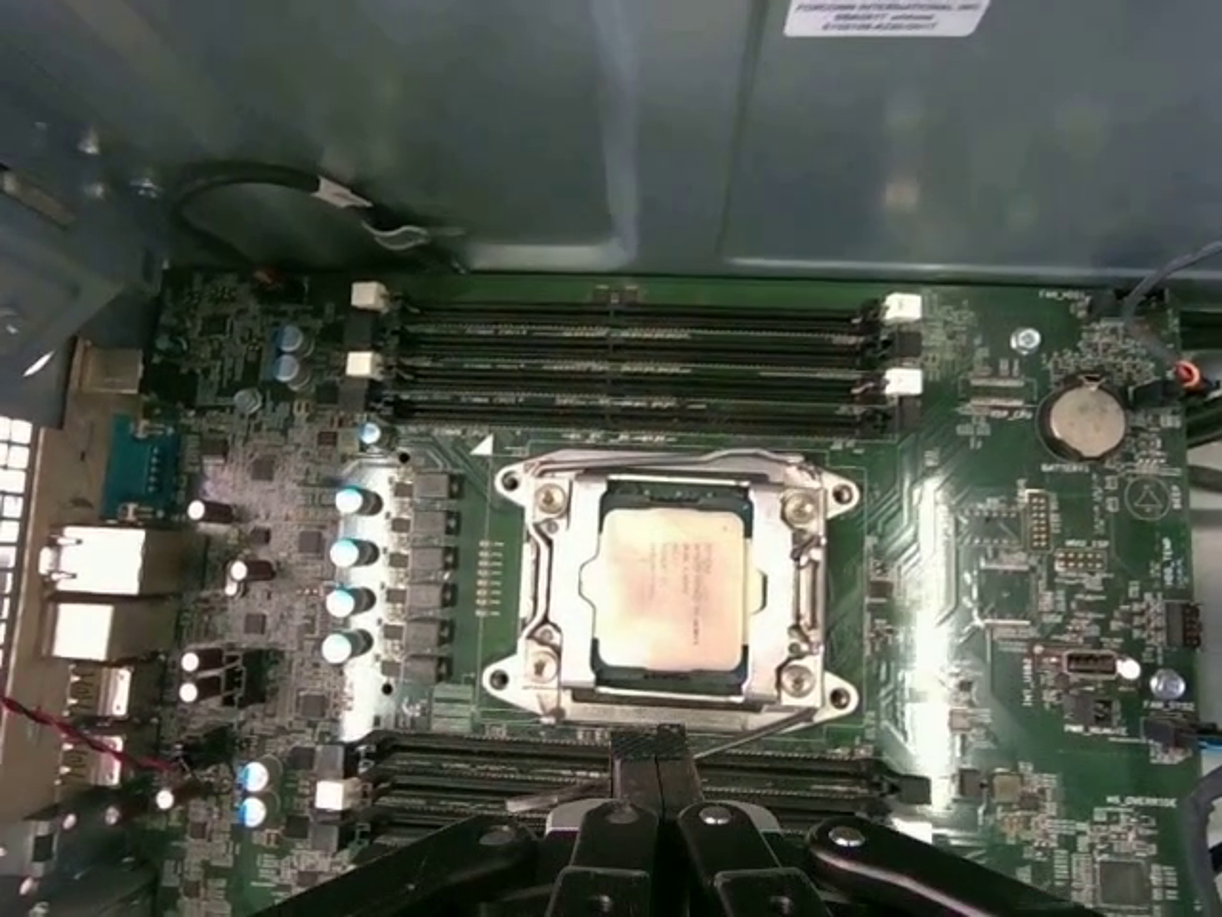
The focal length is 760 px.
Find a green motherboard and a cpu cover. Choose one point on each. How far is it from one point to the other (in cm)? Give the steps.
Green motherboard: pixel (995, 575), depth ≈ 20.9 cm
Cpu cover: pixel (791, 583), depth ≈ 20.5 cm
Difference across the image ≈ 5.8 cm
Depth difference = 20.9 − 20.5 = 0.4 cm
Straight-line distance = √(difference across the image² + depth difference²) = √(5.8² + 0.4²) = 5.8 cm
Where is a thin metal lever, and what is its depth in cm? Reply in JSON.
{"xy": [764, 726], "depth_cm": 20.5}
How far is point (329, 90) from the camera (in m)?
0.147
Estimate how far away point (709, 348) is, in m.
0.218
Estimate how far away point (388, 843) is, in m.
0.201
